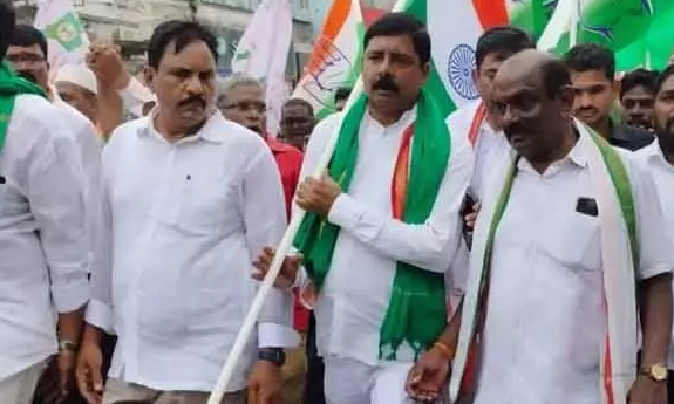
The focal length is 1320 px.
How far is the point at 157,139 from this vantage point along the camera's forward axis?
169 inches

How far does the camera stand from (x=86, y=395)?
13.9 ft

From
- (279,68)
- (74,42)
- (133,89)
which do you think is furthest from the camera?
(279,68)

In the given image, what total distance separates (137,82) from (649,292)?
3.74 m

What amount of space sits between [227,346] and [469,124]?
1.28 m

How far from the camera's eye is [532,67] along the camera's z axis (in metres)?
3.62

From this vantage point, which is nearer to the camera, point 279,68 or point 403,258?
point 403,258

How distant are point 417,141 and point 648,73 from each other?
251 cm

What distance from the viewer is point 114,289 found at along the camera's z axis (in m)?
4.31

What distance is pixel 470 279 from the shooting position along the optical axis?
3.80 m

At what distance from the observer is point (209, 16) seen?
40916 mm

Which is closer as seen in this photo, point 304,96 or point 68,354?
point 68,354

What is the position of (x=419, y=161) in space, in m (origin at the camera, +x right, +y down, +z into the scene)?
(0.25, -0.12, 3.98)

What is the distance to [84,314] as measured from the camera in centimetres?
432

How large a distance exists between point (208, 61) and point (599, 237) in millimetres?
1451

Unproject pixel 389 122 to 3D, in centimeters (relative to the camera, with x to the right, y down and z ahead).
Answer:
(16, -25, 411)

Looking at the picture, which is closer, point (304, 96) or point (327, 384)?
point (327, 384)

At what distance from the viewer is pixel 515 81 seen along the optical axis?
11.9ft

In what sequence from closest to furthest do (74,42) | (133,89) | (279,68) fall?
(133,89)
(74,42)
(279,68)

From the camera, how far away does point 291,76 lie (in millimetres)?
32715

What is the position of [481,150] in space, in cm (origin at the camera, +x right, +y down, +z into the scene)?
(52, -19, 473)

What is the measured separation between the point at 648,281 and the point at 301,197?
3.46ft

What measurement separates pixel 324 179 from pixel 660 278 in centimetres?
103
